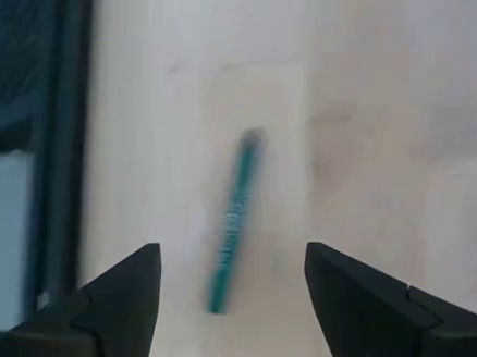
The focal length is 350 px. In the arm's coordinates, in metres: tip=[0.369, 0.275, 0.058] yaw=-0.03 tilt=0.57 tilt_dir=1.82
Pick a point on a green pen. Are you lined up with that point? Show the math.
Green pen: at (232, 218)
Where the gripper would land: (248, 263)
Offset right in the picture ~ -0.008 m
Offset up in the picture ~ 0.023 m
Picture right, in the arm's axes = (cos(yaw), sin(yaw)) = (cos(-0.03), sin(-0.03)) = (1.000, -0.030)
Picture up, in the arm's axes = (-sin(yaw), cos(yaw)) = (0.030, 1.000)
Move = offset right * picture right + offset up * picture up = -0.008 * (1.000, -0.030) + 0.023 * (0.030, 1.000) = (-0.007, 0.023) m
New position = tip + move = (0.369, 0.275) + (-0.007, 0.023) = (0.362, 0.298) m
Length of the move = sqrt((-0.007)**2 + 0.023**2) = 0.024 m
Lined up (within 0.02 m)? 0.024 >= 0.02, so no
